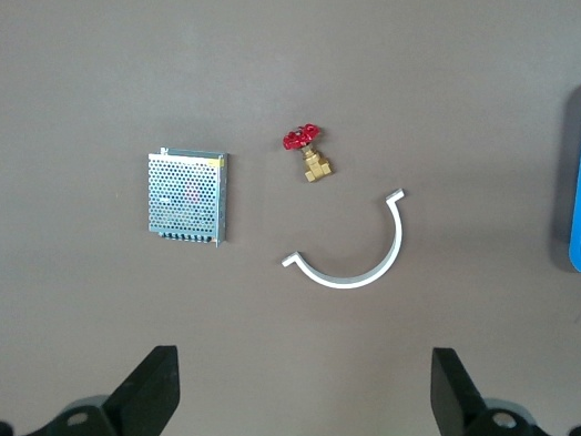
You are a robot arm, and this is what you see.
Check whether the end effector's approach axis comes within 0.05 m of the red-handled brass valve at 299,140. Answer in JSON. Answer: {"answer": false}
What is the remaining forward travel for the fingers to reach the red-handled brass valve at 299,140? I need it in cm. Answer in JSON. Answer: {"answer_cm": 41.2}
